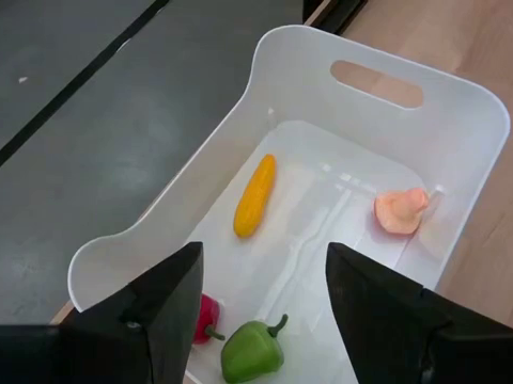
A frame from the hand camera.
Per the wrist feed, pointing the jaws at the red toy pepper located at x=208, y=315 needs a move down.
Depth-wise, along the approach, the red toy pepper located at x=208, y=315 lies in front of the fingers by 7.0 centimeters.
For the fingertips to be even with the small green pepper located at x=251, y=357, the arm must advance 4.6 centimeters.
Lining the jaws up with the white bin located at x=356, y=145 requires a translation of 7.7 centimeters right and 0.3 centimeters up.
In the gripper frame, the small green pepper located at x=251, y=357's up/down displacement from the approach line is 8.8 centimeters down.
The camera is separated from the white bin by 25.4 centimeters.
The side-to-side move that centers the gripper on the red toy pepper located at x=208, y=315 is 2.7 centimeters left.
